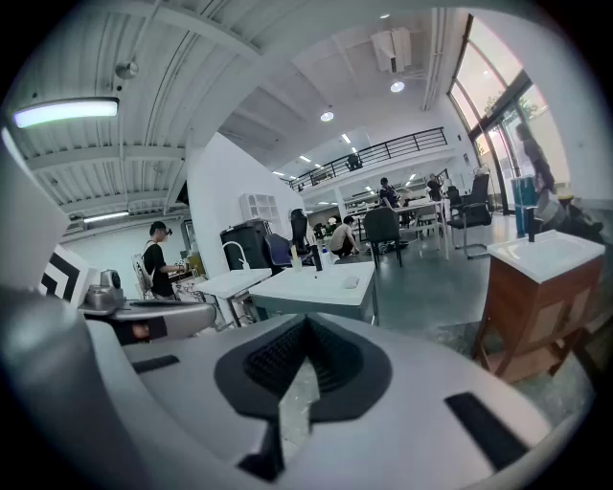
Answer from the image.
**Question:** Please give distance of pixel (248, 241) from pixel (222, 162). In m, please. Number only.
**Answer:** 2.20

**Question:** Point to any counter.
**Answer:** (307, 286)

